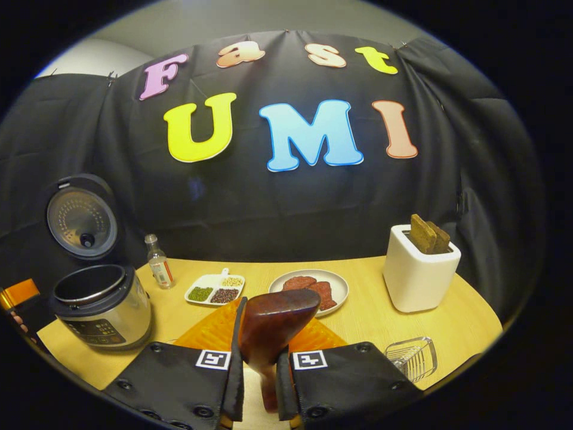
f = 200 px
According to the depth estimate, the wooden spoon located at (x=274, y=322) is 61 mm from the camera.
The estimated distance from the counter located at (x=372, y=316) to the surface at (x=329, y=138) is 666 mm.
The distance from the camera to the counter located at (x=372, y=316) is 354 mm.
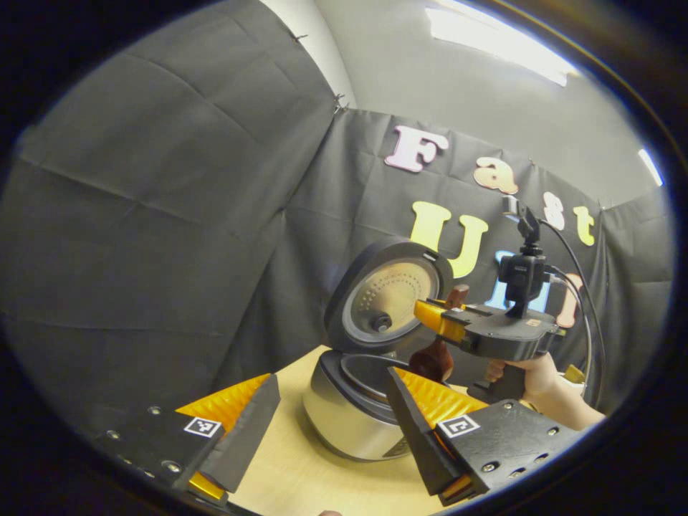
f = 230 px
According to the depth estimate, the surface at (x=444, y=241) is 892 mm from the camera.
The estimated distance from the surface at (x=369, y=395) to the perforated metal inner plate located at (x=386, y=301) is 202 mm.
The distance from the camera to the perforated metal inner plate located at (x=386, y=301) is 403 mm.
